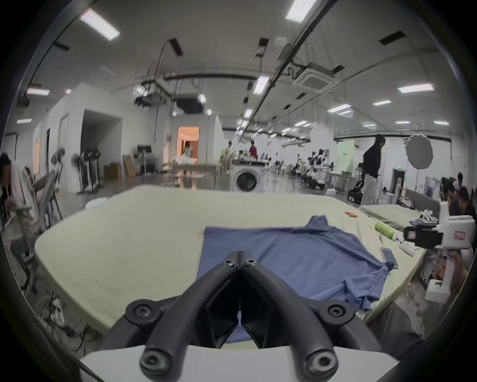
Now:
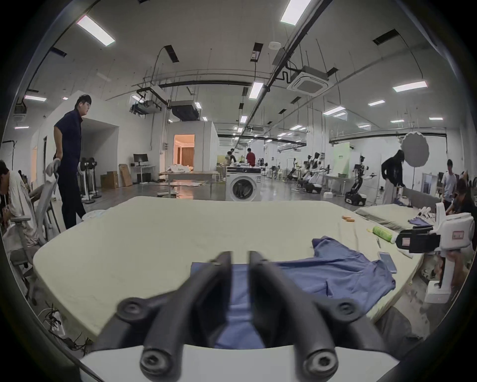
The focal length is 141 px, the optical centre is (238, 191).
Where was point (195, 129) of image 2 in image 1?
[199, 122]
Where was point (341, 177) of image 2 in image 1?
[344, 175]
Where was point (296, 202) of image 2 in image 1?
[299, 195]
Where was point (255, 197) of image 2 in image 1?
[258, 190]
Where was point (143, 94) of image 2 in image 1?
[147, 87]
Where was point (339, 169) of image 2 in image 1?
[343, 167]
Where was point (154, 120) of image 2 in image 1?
[158, 113]
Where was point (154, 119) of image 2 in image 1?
[158, 112]
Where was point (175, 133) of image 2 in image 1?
[179, 125]
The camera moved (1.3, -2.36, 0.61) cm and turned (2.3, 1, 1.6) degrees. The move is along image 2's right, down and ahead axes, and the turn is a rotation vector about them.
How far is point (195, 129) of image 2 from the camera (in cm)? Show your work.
Match in image 1: (199, 122)
Lens distortion: too large to triangulate
Depth by eye: about 658.8 cm
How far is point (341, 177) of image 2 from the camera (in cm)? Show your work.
Match in image 1: (344, 175)
Lens distortion: too large to triangulate
Depth by eye: about 435.0 cm
